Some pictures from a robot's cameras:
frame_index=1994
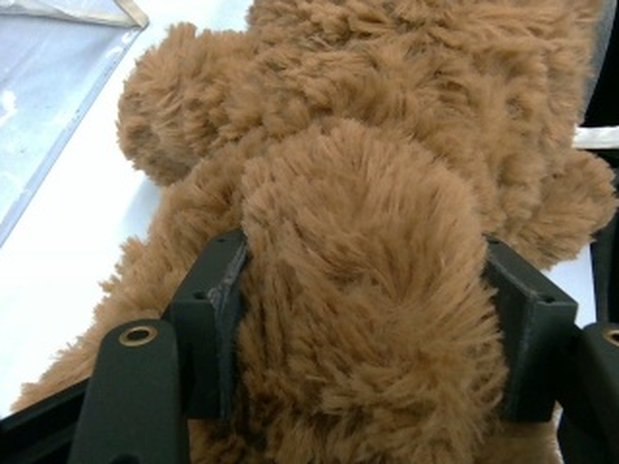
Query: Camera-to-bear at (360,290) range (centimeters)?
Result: 7.8
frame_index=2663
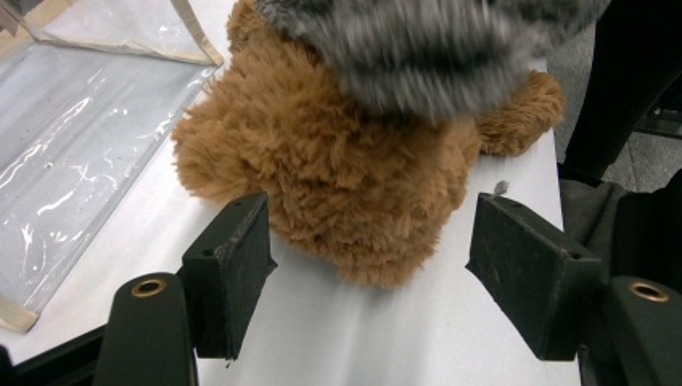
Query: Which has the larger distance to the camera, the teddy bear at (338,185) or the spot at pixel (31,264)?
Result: spot at pixel (31,264)
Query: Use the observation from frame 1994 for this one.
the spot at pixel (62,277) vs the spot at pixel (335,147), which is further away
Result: spot at pixel (62,277)
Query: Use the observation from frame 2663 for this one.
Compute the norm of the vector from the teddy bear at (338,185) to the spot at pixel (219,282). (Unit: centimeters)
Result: 7.5
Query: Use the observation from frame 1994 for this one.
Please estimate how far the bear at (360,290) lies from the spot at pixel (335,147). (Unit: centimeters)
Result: 3.3
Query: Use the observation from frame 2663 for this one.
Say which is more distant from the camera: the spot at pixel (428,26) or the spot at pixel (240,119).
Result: spot at pixel (240,119)
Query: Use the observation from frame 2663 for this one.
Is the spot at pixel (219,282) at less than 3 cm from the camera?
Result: no
